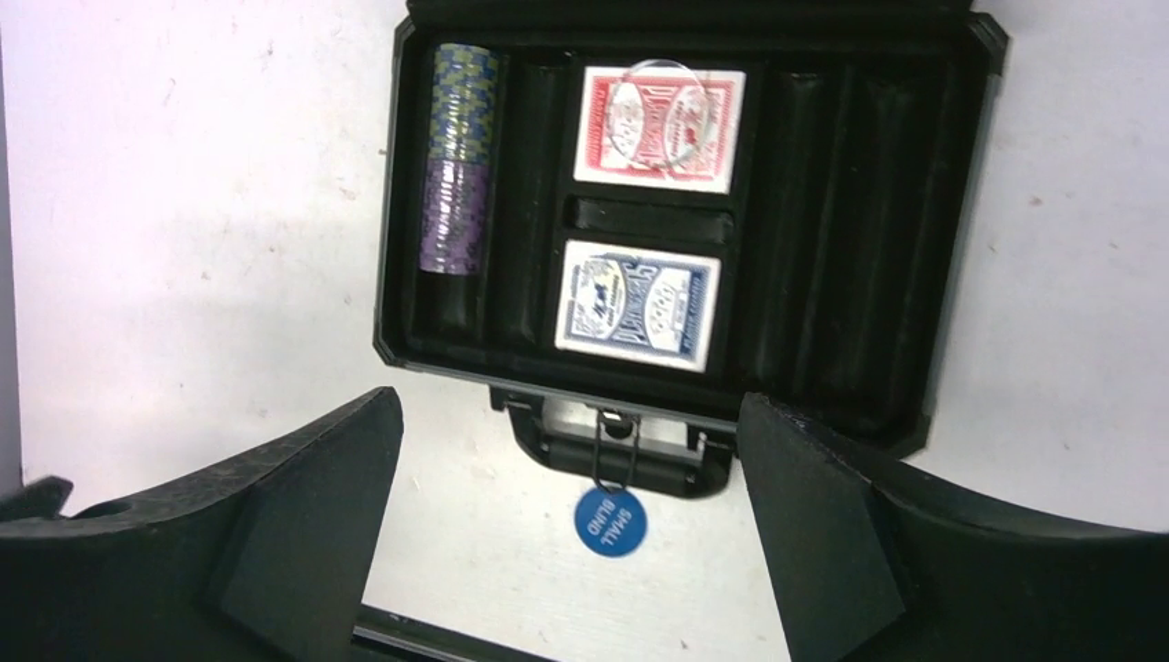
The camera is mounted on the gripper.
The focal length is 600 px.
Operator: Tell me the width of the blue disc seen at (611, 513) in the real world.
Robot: 4.9 cm.
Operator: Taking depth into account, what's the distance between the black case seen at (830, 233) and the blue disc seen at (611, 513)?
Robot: 22.0 cm.
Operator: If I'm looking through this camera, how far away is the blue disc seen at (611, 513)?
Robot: 39.5 cm.
